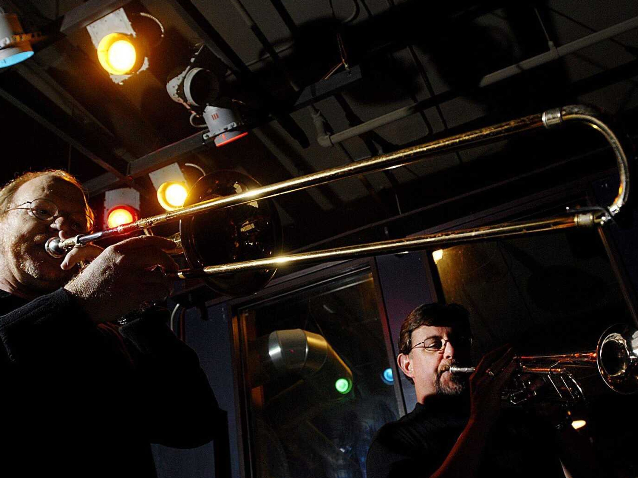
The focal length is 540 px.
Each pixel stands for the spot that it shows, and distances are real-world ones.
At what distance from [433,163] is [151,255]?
3.37m

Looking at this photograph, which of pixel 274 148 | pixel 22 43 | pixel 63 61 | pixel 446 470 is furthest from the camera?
pixel 274 148

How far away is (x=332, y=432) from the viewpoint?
419cm

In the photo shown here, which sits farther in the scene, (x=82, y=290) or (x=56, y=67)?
(x=56, y=67)

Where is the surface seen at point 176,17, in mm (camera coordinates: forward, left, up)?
(3427, 904, 1404)

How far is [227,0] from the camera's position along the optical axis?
3292mm

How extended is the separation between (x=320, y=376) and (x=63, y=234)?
127 inches

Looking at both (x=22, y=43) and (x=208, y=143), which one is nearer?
(x=22, y=43)

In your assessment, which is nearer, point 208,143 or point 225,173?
point 225,173

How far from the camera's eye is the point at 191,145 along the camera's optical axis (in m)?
3.78

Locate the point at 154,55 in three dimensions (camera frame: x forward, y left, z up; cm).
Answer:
(346, 106, 117)

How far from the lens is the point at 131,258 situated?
55.8 inches

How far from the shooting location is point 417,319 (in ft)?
9.44

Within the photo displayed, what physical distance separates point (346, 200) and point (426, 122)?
43.5 inches

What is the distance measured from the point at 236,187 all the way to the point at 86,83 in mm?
2098

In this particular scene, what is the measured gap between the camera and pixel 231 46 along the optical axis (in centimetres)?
361

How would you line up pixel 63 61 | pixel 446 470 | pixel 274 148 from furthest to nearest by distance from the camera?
pixel 274 148 > pixel 63 61 > pixel 446 470

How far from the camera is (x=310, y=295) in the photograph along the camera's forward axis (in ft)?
15.4

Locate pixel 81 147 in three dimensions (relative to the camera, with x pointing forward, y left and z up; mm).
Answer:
(3759, 1663, 640)

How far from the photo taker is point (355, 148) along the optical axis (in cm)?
430

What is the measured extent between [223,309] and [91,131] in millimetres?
1850

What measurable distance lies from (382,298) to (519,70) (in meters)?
1.86

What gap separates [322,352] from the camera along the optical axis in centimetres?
476
